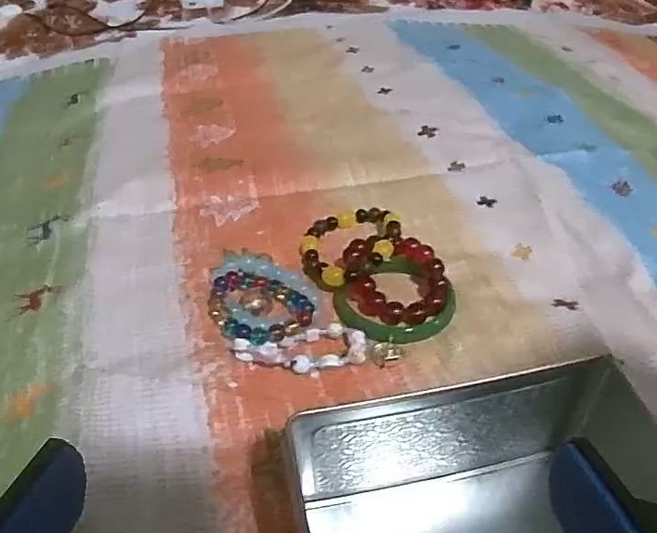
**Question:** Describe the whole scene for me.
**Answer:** A group of beaded bracelets and a green bangle lie together on a cloth with colorful stripes. An open, shiny metal container sits in front of them, and two dark blue gripper fingers show at the bottom corners.

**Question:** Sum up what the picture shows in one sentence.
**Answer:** A gripper's view of several colorful bracelets on a striped cloth, with an open metal container nearby.

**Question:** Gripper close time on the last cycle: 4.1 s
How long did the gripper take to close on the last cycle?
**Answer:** 4.1 s

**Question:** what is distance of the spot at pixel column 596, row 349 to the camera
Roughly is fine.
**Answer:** 31 cm

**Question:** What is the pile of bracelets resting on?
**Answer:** The striped cloth

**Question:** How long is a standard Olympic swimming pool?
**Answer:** An Olympic swimming pool is 50 metres long.

